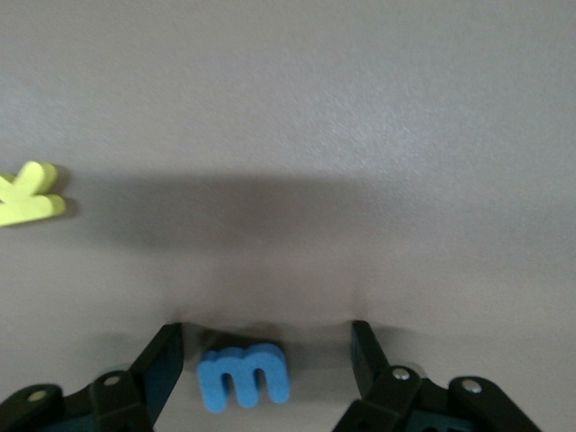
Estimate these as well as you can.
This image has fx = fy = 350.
the spot at pixel (41, 366) z-depth: 0.151 m
measured depth of the spot at pixel (365, 156): 0.138 m
sensor-to-spot at pixel (177, 407) distance: 0.152 m
d(the spot at pixel (215, 221), the spot at pixel (435, 310)): 0.098 m
